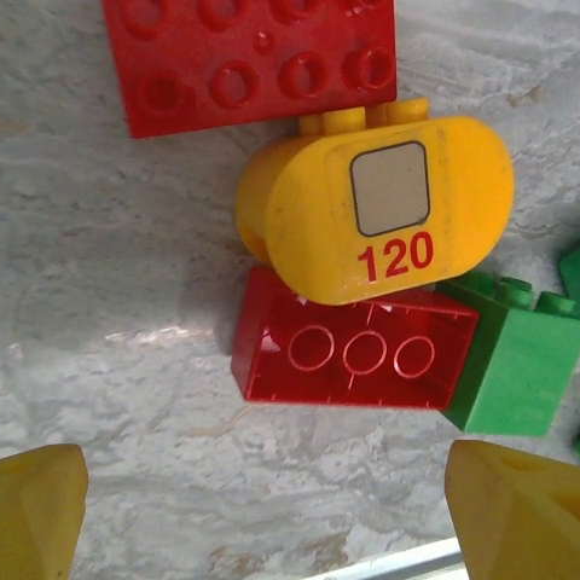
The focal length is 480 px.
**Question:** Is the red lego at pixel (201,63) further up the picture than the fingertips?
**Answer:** yes

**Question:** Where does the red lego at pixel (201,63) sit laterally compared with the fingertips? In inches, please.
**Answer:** 0.5 in left

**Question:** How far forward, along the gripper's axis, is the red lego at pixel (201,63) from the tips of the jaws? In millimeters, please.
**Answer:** 42 mm

